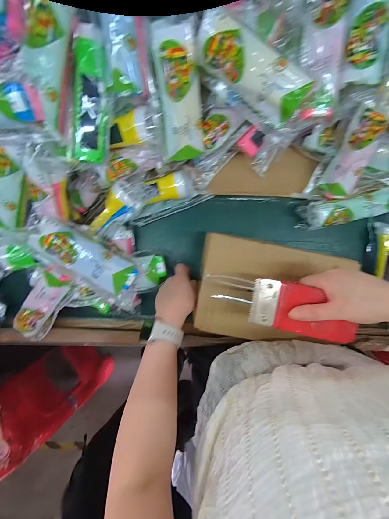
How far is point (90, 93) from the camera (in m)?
0.300
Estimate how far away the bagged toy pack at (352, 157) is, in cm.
39.5
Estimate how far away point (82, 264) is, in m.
0.372
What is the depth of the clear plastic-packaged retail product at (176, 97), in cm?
32.7
